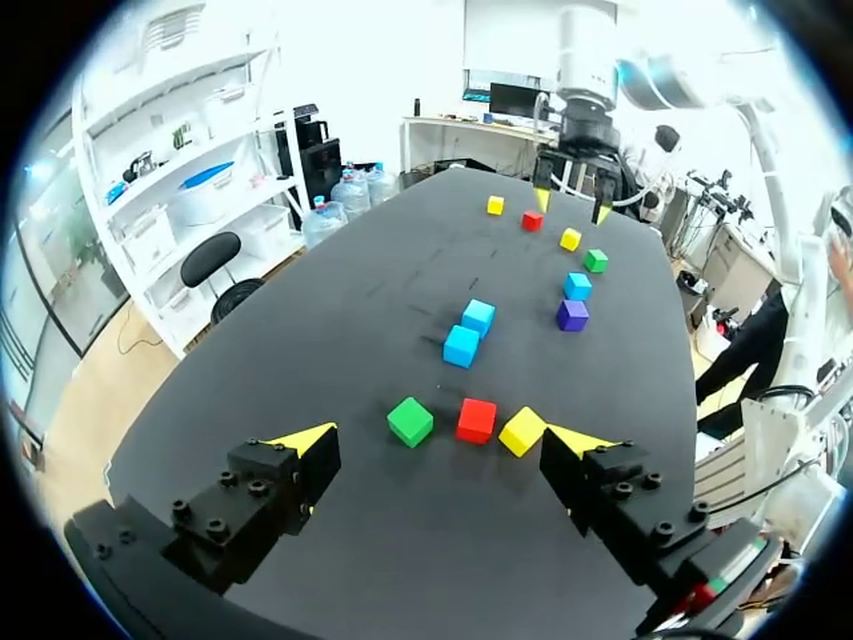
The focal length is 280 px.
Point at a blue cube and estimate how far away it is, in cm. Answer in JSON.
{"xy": [460, 346], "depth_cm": 29.0}
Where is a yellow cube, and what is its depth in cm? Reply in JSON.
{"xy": [525, 427], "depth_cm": 22.8}
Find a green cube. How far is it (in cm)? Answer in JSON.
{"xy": [409, 420], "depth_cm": 23.3}
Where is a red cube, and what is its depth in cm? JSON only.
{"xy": [477, 414], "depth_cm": 23.9}
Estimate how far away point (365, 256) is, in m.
0.446
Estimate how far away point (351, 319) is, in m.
0.350
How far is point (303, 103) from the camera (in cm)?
136.0
